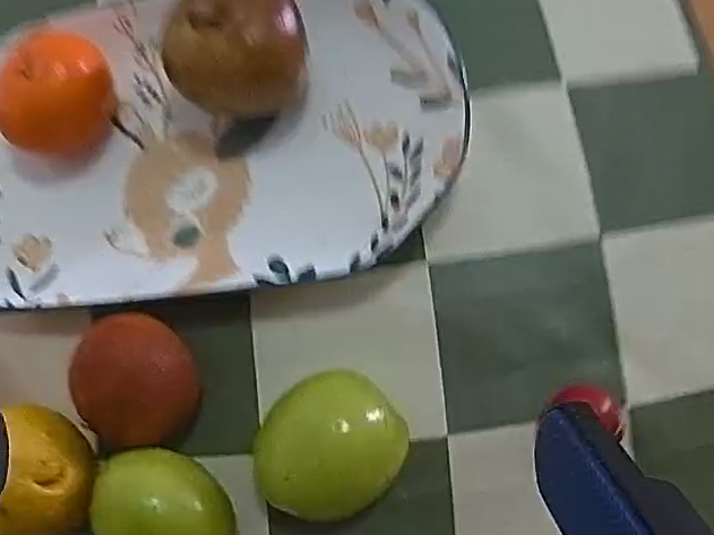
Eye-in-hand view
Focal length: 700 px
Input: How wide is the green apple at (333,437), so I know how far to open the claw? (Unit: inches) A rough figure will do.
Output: 2 inches
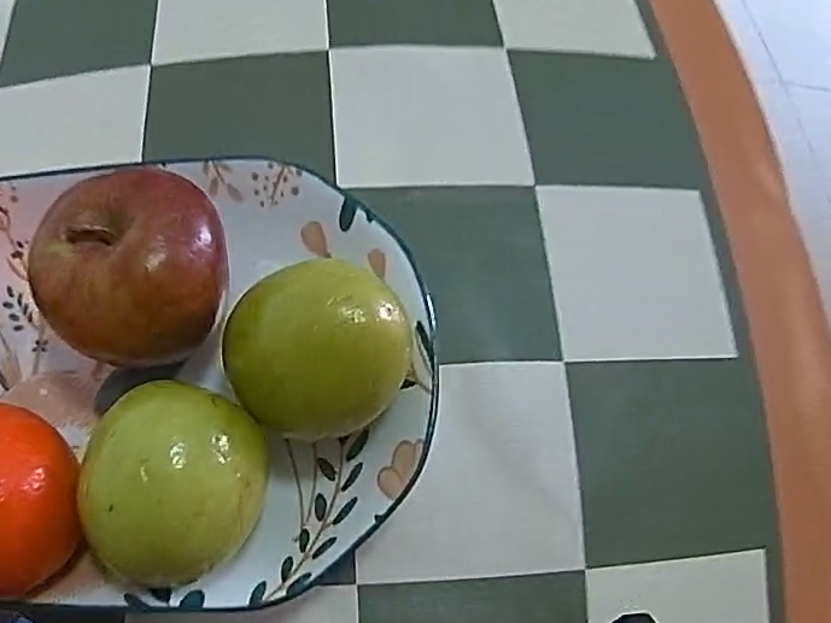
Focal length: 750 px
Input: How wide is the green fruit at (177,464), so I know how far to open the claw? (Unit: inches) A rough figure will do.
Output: 2 inches
